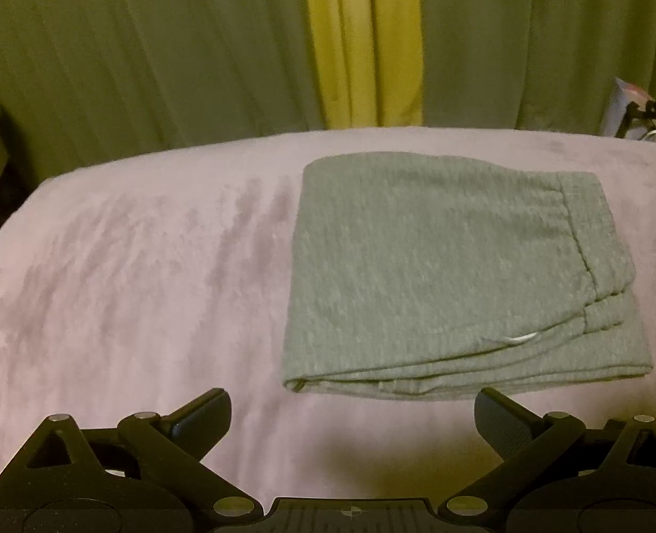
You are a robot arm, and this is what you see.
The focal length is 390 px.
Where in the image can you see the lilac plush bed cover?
x=111, y=285
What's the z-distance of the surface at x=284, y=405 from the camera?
13.1 inches
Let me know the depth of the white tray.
not in frame
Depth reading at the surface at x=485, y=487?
2.5 inches
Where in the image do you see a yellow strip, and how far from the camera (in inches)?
x=365, y=37, 39.1 inches
